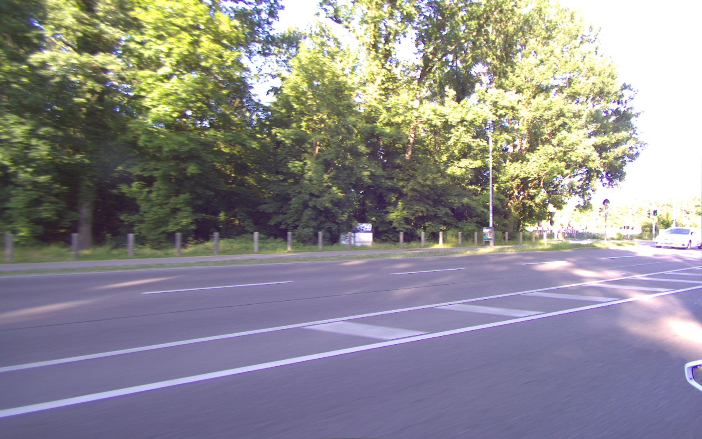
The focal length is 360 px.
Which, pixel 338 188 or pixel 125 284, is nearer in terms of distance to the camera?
pixel 125 284

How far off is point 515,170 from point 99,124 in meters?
24.6

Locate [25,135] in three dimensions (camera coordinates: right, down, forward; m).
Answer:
(-12.47, -3.16, 13.66)

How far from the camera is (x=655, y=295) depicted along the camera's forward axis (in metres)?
7.53

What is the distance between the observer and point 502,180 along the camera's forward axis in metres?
27.4

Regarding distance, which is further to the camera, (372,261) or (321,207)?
(321,207)

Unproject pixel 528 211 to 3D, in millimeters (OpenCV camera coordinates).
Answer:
(16341, -970, 33570)

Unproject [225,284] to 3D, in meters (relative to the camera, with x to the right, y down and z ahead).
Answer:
(-2.62, 1.22, 7.33)

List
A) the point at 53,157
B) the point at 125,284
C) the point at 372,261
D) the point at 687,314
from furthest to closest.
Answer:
the point at 53,157 → the point at 372,261 → the point at 125,284 → the point at 687,314

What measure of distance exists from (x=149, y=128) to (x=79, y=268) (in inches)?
306

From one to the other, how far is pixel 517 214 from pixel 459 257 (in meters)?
19.8

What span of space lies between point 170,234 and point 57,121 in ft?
21.4

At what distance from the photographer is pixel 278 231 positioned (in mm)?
22131

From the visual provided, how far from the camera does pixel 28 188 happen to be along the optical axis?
1371 centimetres

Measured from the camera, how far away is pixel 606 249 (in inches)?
746

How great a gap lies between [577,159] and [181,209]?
84.5 ft

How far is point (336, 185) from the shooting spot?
66.7 ft

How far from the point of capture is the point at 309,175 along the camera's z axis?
19.6 meters

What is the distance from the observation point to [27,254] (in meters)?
12.5

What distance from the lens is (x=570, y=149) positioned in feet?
75.1

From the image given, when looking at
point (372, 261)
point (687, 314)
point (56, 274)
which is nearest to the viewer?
point (687, 314)

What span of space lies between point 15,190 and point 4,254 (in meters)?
2.96

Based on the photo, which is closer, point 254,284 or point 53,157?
point 254,284
